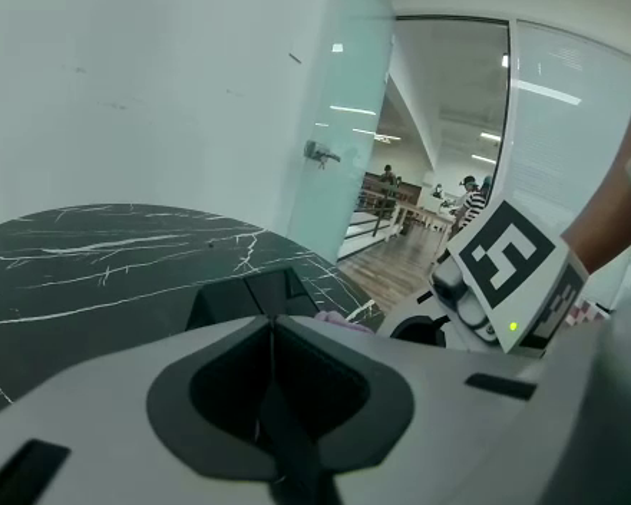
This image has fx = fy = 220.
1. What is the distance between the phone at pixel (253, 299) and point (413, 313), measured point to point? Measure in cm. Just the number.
14.8
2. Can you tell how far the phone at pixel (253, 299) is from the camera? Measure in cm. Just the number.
20.2
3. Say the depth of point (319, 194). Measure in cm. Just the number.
130.0
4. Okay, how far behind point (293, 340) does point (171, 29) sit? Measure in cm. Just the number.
23.4
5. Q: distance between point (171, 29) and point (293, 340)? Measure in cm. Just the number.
81.5
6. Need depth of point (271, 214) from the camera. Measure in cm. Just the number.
104.1
